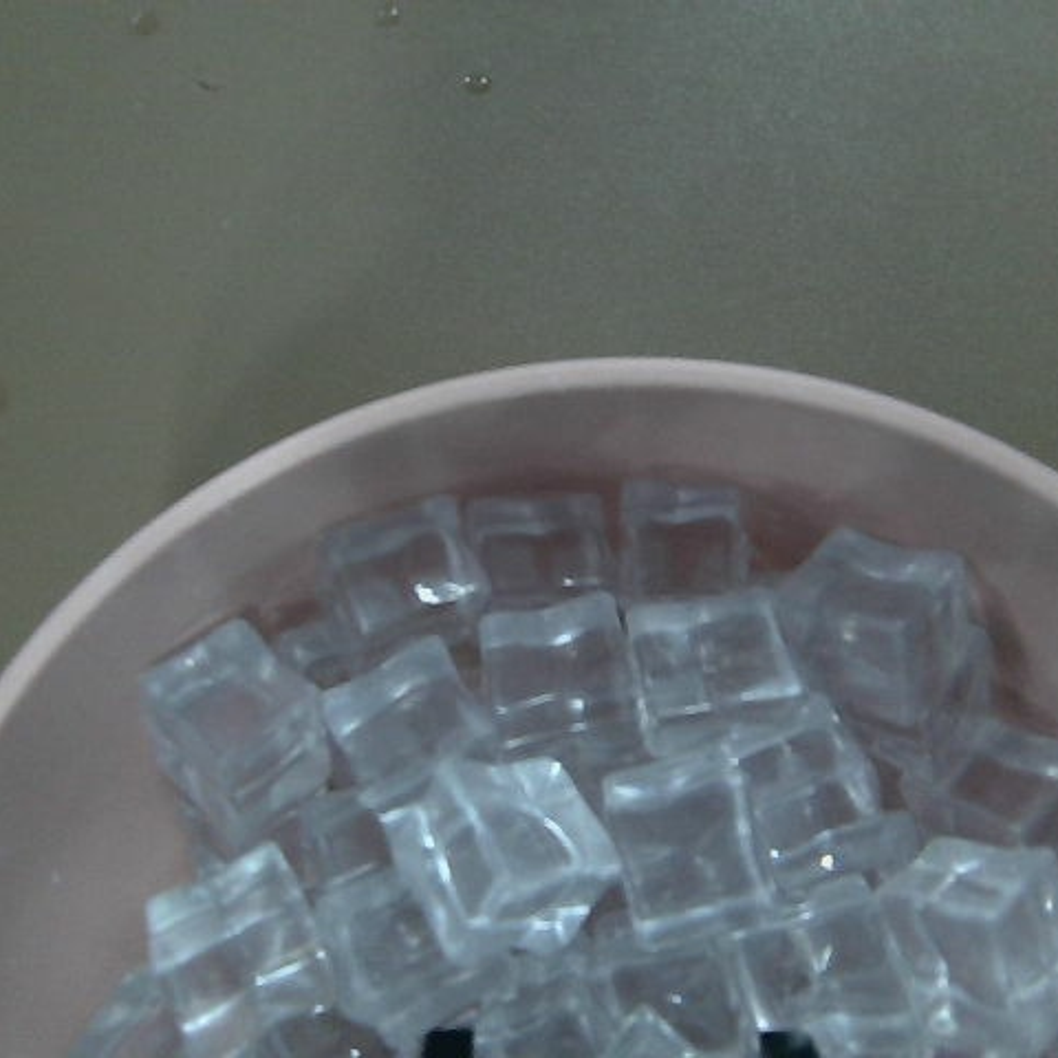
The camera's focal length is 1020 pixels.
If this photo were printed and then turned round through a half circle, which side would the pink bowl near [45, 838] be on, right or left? right
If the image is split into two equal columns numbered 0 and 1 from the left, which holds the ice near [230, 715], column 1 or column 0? column 0
